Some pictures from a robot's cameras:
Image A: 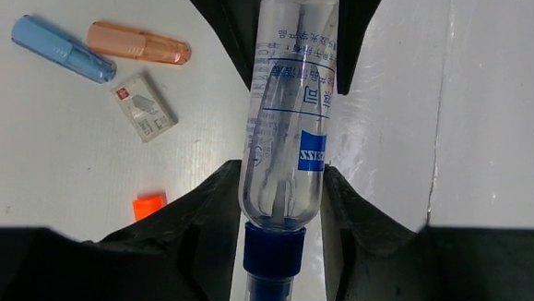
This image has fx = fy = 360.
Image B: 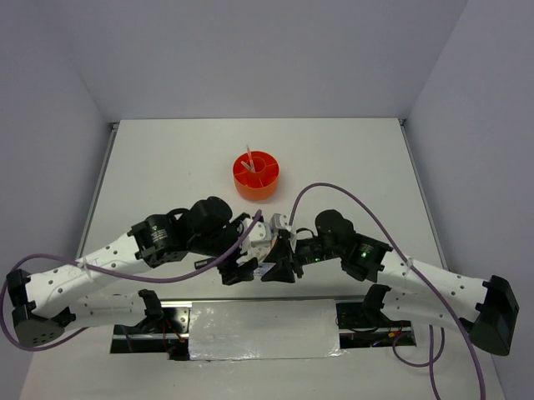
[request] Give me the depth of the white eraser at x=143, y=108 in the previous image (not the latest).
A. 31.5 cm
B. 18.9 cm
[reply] A
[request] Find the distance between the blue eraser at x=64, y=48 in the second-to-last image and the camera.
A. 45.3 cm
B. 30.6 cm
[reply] B
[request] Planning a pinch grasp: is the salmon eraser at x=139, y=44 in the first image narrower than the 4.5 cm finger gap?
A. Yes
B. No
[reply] A
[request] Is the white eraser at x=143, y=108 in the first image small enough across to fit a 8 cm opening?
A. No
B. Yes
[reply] B
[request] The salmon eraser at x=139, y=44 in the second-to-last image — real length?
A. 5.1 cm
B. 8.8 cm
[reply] B
